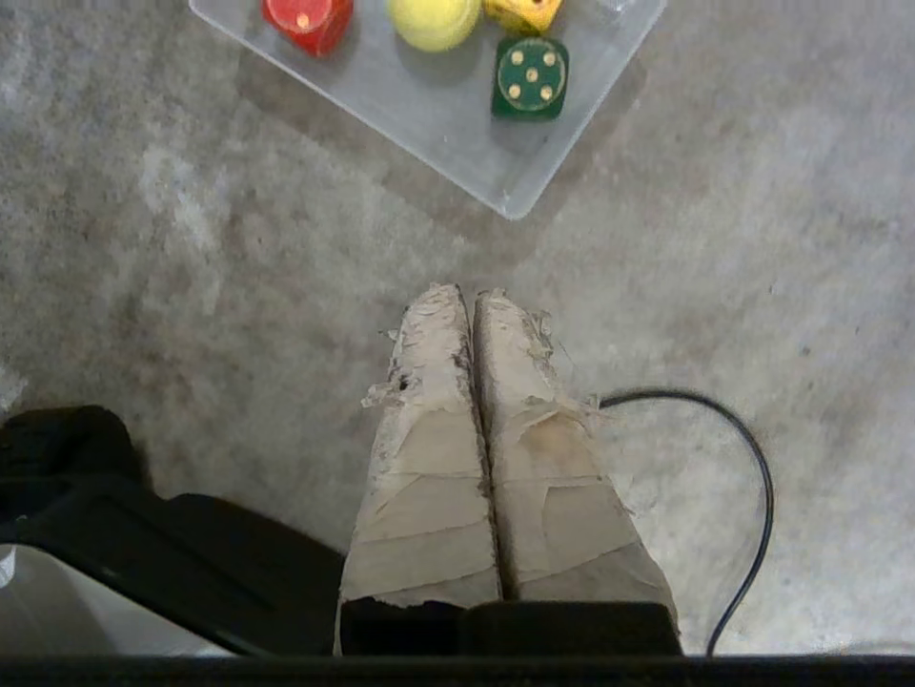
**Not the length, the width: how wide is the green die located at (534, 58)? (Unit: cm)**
5.0 cm.

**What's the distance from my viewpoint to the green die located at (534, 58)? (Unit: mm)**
415 mm.

